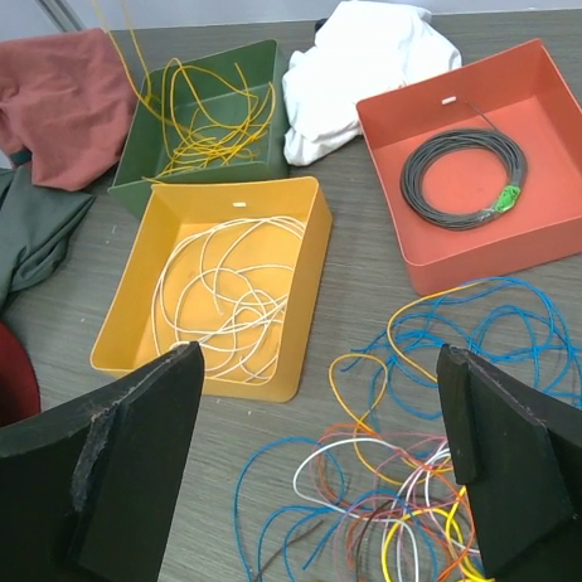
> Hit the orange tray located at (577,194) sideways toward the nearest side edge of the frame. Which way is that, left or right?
Right
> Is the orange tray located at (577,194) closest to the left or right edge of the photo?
Right
